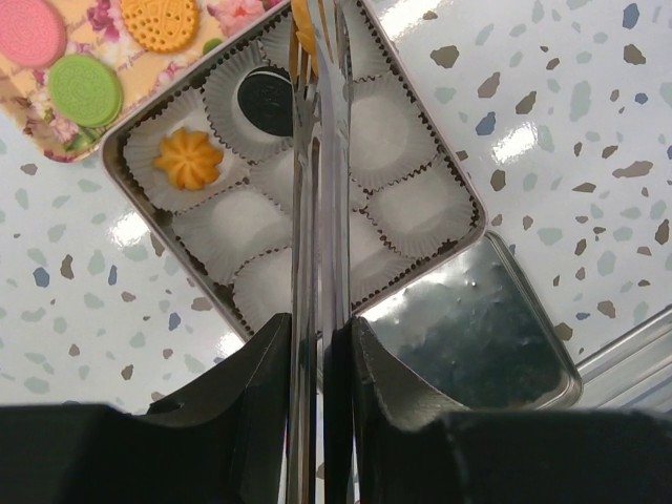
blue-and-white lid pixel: not in view
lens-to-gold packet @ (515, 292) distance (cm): not in view
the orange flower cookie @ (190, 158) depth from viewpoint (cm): 27.5
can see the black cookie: true
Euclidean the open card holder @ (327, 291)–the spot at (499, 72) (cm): not in the image
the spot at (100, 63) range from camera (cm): 26.4
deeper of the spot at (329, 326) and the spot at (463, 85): spot at (463, 85)
